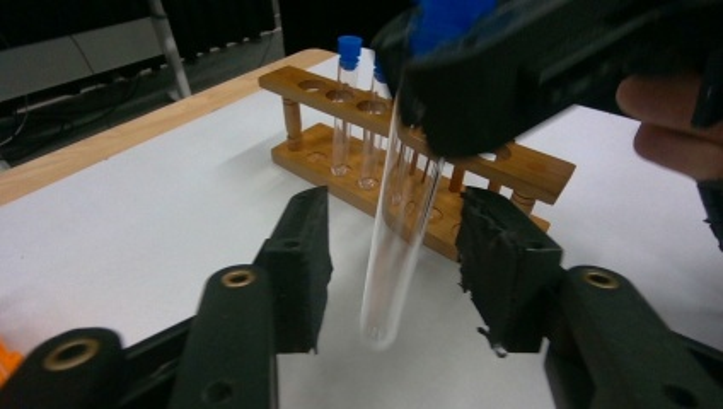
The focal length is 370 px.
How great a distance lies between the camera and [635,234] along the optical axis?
29.0 cm

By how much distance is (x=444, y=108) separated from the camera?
6.9 centimetres

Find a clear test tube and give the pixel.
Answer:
[393,273]

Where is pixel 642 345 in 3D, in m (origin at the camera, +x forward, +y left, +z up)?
(0.054, -0.041, -0.021)

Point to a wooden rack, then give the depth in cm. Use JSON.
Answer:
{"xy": [512, 167], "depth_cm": 21.1}

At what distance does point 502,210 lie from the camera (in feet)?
0.293

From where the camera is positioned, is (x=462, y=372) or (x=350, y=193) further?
(x=350, y=193)

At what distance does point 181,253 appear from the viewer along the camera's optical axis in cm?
27.4

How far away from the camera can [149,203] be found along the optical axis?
31.4 cm

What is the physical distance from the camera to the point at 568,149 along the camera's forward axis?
0.380 metres

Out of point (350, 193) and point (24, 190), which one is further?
point (24, 190)

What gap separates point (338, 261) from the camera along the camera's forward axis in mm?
268

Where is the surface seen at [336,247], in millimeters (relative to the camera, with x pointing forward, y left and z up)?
(278, 19, -32)

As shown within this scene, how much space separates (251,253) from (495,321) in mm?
222

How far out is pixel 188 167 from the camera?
353 millimetres

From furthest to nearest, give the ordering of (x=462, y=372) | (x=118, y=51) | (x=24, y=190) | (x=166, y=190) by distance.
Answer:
1. (x=118, y=51)
2. (x=24, y=190)
3. (x=166, y=190)
4. (x=462, y=372)

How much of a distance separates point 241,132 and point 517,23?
37.6 centimetres

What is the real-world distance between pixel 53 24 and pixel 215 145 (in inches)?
67.81
